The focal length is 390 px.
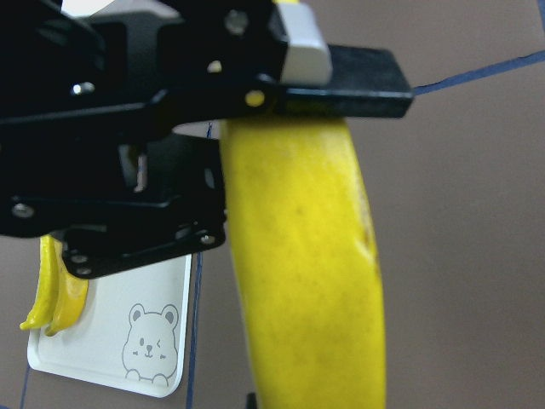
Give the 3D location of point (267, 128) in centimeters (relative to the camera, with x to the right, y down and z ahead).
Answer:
(-0.2, -2.3, 11.9)

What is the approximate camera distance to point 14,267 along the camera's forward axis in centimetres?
80.1

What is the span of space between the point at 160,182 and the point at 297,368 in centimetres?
7.3

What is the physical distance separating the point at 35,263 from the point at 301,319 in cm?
80.0

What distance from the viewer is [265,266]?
11.1 cm

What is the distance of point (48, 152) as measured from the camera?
4.22 inches

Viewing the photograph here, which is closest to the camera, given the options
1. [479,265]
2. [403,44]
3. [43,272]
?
[479,265]

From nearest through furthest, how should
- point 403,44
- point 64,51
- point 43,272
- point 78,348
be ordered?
point 64,51, point 403,44, point 78,348, point 43,272

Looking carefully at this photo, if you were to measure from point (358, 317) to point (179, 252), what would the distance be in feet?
0.235

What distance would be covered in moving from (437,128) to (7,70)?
353mm

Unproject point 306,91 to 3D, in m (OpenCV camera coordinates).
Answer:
(0.009, -0.031, 0.110)

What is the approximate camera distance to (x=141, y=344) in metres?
0.531

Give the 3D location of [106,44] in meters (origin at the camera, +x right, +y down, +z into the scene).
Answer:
(-0.044, -0.042, 0.104)

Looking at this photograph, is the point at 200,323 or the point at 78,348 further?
the point at 78,348

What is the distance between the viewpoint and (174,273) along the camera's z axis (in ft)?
1.730

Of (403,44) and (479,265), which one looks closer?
(479,265)

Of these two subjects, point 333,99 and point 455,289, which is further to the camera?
point 455,289

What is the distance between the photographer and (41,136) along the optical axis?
0.103 m

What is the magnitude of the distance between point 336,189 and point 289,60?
3.8cm

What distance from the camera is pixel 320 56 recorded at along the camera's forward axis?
0.105 metres

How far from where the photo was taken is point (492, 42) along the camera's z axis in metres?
0.359

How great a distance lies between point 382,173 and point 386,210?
0.038 metres

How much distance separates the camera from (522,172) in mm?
322
